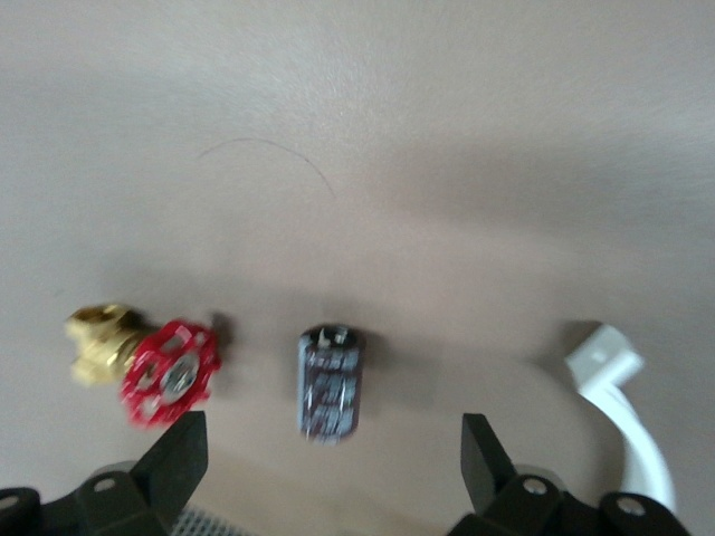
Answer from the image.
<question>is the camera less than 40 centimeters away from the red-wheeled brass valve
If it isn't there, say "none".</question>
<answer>yes</answer>
